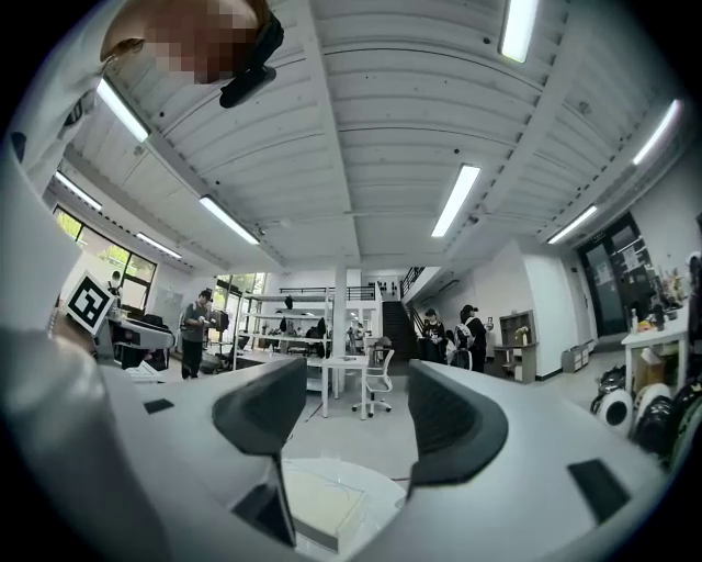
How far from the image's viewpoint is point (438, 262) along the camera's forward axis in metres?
3.589

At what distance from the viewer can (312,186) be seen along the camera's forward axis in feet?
6.513

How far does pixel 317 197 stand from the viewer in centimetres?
217.5

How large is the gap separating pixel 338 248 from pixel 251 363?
2.710 meters

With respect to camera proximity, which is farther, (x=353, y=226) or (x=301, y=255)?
(x=301, y=255)

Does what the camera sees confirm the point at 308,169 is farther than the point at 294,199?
No

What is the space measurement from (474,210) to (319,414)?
12.658 feet

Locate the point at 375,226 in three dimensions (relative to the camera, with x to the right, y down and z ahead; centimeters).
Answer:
(39.9, -94.1, 283.3)

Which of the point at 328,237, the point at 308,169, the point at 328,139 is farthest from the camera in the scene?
the point at 328,237

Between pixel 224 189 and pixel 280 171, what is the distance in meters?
0.961

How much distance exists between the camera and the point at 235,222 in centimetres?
199.8

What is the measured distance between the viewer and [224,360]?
9.823ft

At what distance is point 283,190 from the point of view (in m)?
2.017

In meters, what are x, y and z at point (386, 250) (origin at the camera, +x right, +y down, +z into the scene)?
(0.747, -0.648, 3.615)

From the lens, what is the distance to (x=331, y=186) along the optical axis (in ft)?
6.530

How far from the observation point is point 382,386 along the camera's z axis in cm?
203.4

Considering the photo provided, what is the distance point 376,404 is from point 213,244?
15.424 feet

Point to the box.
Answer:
(318,499)
